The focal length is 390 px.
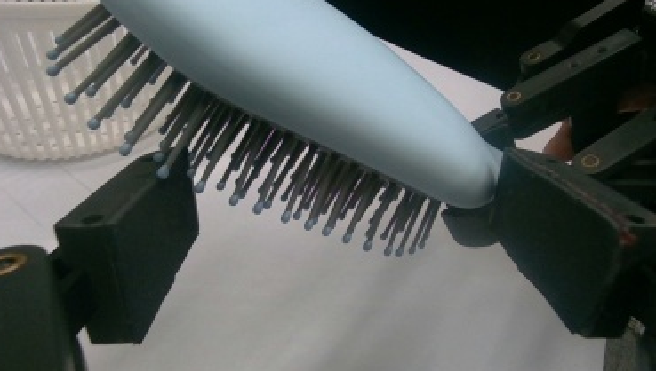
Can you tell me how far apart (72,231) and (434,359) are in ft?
0.57

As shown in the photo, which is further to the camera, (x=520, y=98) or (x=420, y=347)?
(x=420, y=347)

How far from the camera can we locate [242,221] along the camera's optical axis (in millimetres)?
228

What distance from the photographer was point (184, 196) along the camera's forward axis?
96 mm

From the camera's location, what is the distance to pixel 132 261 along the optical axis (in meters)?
0.07

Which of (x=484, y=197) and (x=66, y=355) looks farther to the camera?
(x=484, y=197)

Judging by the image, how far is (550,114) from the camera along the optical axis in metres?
0.15

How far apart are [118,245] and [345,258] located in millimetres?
165

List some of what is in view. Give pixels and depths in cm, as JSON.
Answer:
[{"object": "hairbrush", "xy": [304, 61], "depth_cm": 7.5}, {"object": "basket", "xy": [9, 78], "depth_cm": 18.9}]

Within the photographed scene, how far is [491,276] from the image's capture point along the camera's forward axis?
0.24 metres

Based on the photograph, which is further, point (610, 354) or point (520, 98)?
point (610, 354)

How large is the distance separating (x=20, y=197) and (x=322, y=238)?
0.555 feet

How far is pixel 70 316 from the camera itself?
0.06 metres

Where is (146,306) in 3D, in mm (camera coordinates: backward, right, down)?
(-78, -37, 25)

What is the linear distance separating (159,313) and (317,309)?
2.96 inches

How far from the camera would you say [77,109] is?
0.706 ft

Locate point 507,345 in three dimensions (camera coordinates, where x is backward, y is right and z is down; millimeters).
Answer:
(-202, 95, 85)

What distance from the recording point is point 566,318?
7.9 centimetres
